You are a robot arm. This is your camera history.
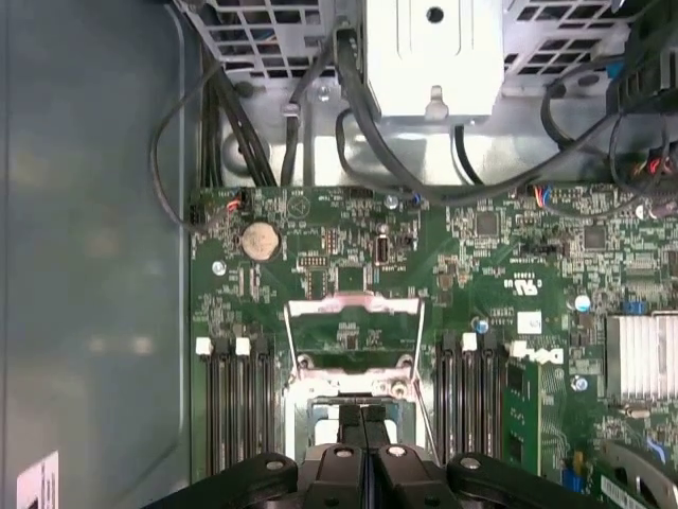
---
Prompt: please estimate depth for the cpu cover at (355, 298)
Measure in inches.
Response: Close to 8.9 inches.

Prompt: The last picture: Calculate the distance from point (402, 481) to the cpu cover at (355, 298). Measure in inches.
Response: That's roughly 5.3 inches.

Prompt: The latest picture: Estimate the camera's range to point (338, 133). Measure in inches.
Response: 9.2 inches, roughly.

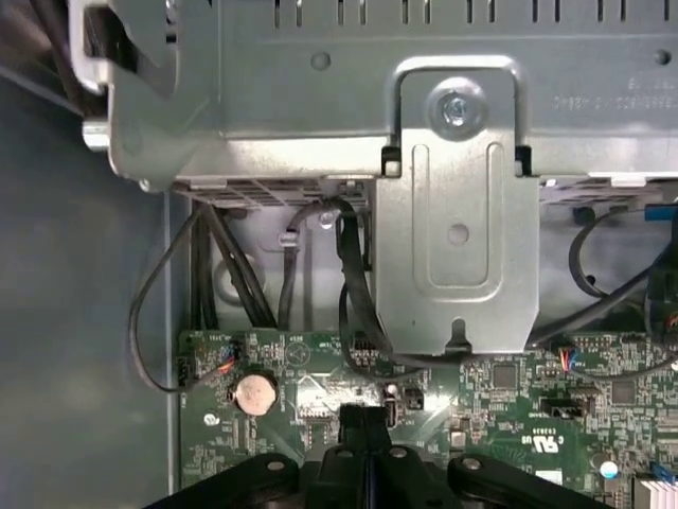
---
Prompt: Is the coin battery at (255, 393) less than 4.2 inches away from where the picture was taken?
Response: no

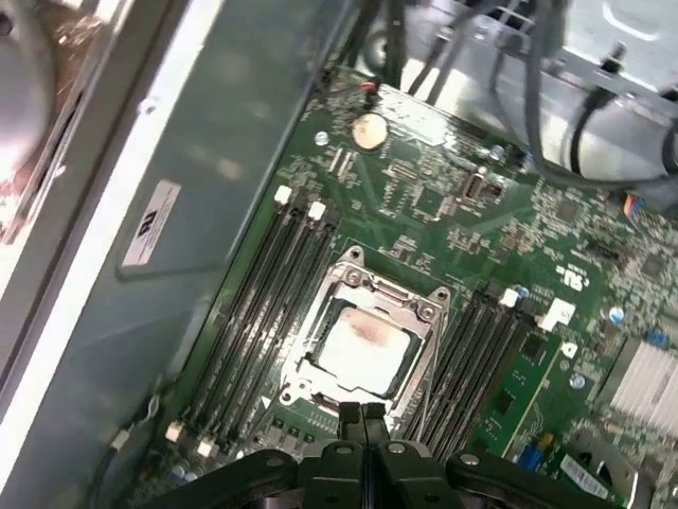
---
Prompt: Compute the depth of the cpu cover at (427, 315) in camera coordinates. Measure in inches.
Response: 9.4 inches, roughly.

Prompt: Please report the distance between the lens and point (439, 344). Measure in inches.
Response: Roughly 9.5 inches.

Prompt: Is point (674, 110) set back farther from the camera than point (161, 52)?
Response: yes

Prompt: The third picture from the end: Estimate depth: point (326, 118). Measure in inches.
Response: Point (326, 118) sits about 9.6 inches away.

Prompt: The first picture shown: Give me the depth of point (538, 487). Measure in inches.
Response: About 3.8 inches from the camera.

